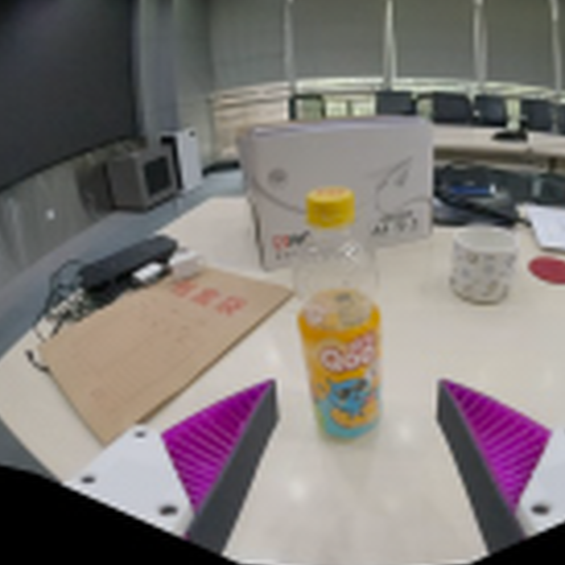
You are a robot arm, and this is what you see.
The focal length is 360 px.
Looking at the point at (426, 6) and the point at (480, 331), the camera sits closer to the point at (480, 331).
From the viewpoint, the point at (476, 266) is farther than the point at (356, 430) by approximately 5.0 inches.
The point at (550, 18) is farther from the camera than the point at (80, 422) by 109.9 inches.
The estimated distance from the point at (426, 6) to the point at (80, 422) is 219.6 inches.
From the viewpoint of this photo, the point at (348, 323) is 9.4 inches away.
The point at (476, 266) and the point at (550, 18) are 237.0 inches apart.
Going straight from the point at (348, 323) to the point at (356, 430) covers 4.4 inches.
